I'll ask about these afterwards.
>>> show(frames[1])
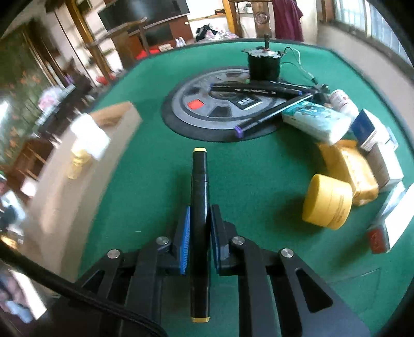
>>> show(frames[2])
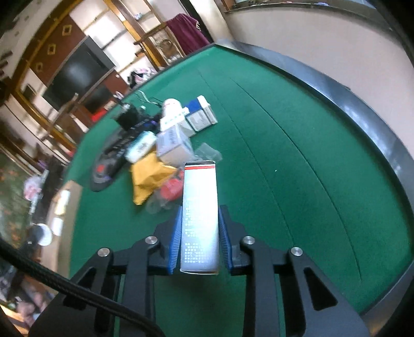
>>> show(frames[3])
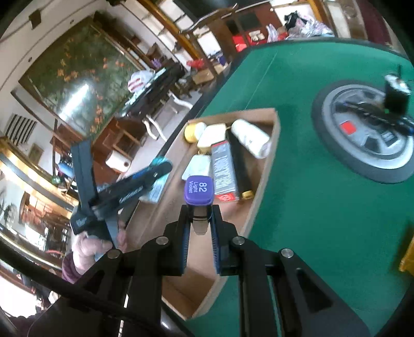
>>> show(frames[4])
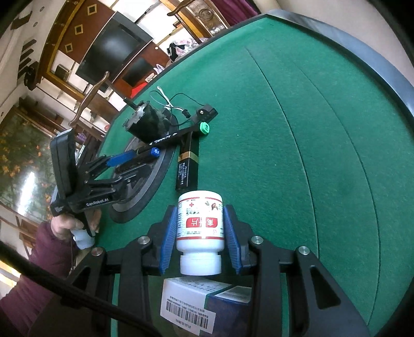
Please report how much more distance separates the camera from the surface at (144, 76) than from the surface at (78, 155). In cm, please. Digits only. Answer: 35.9
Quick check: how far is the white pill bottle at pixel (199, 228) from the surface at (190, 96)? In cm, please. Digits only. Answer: 25.6
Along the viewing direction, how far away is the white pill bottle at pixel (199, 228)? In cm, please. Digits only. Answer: 9.5
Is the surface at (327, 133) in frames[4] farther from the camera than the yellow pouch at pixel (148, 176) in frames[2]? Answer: No.
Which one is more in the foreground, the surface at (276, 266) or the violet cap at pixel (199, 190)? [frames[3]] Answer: surface at (276, 266)
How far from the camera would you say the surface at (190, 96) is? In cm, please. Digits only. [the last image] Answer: 27.9
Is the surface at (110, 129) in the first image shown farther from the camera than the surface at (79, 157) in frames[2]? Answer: No.
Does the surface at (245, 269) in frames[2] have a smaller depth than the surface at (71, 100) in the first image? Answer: Yes.
